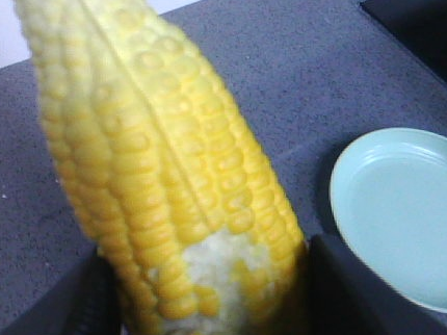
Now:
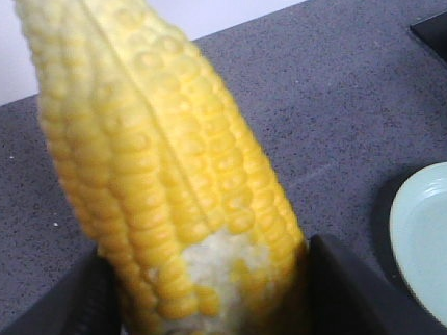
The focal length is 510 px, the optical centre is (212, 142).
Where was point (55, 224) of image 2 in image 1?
[3, 196]
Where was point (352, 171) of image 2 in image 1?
[299, 140]
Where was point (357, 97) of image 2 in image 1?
[306, 70]
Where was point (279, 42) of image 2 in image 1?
[230, 19]
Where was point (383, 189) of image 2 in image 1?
[326, 156]
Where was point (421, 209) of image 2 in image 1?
[363, 174]
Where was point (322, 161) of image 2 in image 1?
[270, 132]
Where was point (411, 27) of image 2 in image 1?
[361, 3]
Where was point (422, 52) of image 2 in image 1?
[371, 27]
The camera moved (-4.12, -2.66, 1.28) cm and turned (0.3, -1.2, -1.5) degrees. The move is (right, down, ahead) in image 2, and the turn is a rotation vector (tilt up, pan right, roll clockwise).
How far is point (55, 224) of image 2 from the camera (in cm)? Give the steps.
In image 1: (3, 196)
Lens distortion: small
Without the rotation = (3, 196) rotated by (-0.3, 1.2, 1.5) degrees = (14, 193)
Shift in x = 14 − 55 = -41 px
Pixels from centre = 14 − 212 = -198 px
Depth = (focal length × move right − pixels from centre × move ahead) / shift = (510 × (-4.12) − (-198) × 1.28) / (-41) = (-2101.2 − (-253.44)) / (-41) = -1847.76 / (-41) = 45.1 cm
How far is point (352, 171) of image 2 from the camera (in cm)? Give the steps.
In image 1: (299, 140)
Lens distortion: small
Without the rotation = (299, 140) rotated by (-0.3, 1.2, 1.5) degrees = (310, 145)
Shift in x = 310 − 352 = -42 px
Pixels from centre = 310 − 212 = 98 px
Depth = (focal length × move right − pixels from centre × move ahead) / shift = (510 × (-4.12) − 98 × 1.28) / (-42) = (-2101.2 − 125.44) / (-42) = -2226.64 / (-42) = 53.0 cm
